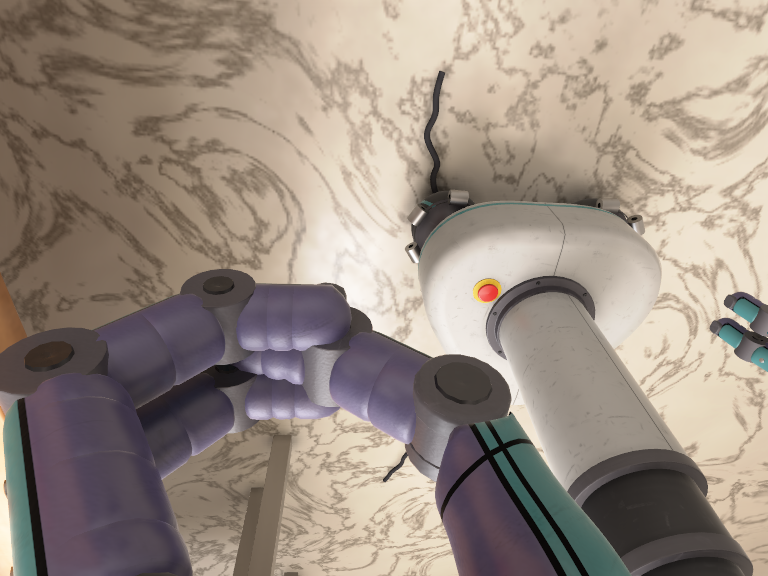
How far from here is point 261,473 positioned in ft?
4.647

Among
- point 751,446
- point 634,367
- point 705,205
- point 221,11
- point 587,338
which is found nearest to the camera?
point 587,338

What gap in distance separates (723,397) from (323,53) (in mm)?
1371

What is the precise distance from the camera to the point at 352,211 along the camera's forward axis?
3.204 ft

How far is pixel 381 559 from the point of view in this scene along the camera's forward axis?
170.7 cm

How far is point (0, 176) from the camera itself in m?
0.905

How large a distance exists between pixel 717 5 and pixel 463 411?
1.051 m

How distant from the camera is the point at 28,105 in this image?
84.0cm

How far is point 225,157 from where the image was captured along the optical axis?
90.5 cm

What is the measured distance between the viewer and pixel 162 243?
39.22 inches

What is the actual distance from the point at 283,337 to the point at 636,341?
4.313 ft

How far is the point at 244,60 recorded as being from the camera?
817mm

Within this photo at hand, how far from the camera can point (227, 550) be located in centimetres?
163.0

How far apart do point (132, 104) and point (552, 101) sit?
2.496 feet

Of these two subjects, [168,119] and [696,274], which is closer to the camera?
[168,119]

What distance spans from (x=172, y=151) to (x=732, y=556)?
990 mm

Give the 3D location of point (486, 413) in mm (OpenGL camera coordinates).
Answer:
(13, -16, -61)

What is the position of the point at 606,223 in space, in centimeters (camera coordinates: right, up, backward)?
(36.0, 10.4, -76.8)

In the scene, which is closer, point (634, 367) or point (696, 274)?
point (696, 274)

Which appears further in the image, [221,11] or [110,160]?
[110,160]

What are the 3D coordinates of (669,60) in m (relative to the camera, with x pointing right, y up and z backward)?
(0.510, 0.406, -0.848)

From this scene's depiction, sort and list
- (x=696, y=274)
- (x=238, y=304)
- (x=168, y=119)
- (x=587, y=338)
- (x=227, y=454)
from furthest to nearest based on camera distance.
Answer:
(x=227, y=454)
(x=696, y=274)
(x=168, y=119)
(x=587, y=338)
(x=238, y=304)

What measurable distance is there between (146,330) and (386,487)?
1549 mm
